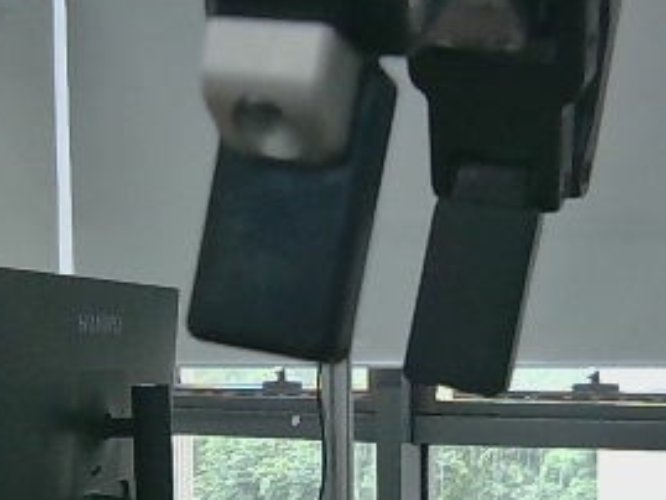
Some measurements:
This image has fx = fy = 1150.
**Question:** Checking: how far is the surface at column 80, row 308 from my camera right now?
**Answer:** 1.161m.

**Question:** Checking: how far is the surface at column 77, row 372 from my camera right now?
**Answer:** 1.159m.

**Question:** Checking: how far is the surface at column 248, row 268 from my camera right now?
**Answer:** 0.157m.

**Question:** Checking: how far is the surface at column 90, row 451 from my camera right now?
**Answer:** 1.183m.

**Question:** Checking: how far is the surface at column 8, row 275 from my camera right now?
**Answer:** 1.029m.

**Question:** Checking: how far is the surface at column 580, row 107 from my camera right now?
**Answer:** 0.237m.

